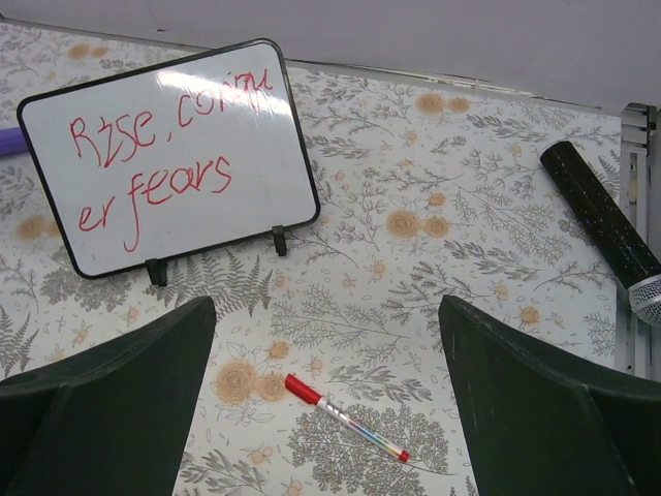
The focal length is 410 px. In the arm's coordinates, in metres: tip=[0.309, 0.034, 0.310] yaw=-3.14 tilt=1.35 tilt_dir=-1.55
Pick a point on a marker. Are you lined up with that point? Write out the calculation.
Marker: pixel (304, 392)
Spot straight below the gripper: (355, 405)
Error right in the image: about -0.051 m
Error up in the image: about 0.013 m
Image right, in the arm's axes = (cos(yaw), sin(yaw)) = (cos(-3.14), sin(-3.14)) = (-1.000, -0.002)
Image up, in the arm's axes = (-sin(yaw), cos(yaw)) = (0.002, -1.000)
Move = error right * image right + error up * image up = -0.051 * (-1.000, -0.002) + 0.013 * (0.002, -1.000) = (0.051, -0.013) m
Goal = tip + move = (0.309, 0.034) + (0.051, -0.013) = (0.360, 0.021) m
Length of the move = sqrt(0.051^2 + (-0.013)^2) = 0.053 m
Lined up (within 0.02 m)? 0.053 >= 0.02, so no
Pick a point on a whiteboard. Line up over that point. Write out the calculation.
Whiteboard: pixel (172, 159)
Spot straight below the gripper: (355, 405)
Error right in the image: about -0.196 m
Error up in the image: about 0.251 m
Image right, in the arm's axes = (cos(yaw), sin(yaw)) = (cos(-3.14), sin(-3.14)) = (-1.000, -0.002)
Image up, in the arm's axes = (-sin(yaw), cos(yaw)) = (0.002, -1.000)
Move = error right * image right + error up * image up = -0.196 * (-1.000, -0.002) + 0.251 * (0.002, -1.000) = (0.197, -0.251) m
Goal = tip + move = (0.309, 0.034) + (0.197, -0.251) = (0.506, -0.217) m
Length of the move = sqrt(0.197^2 + (-0.251)^2) = 0.319 m
Lined up before moving (within 0.02 m)? 0.319 >= 0.02, so no
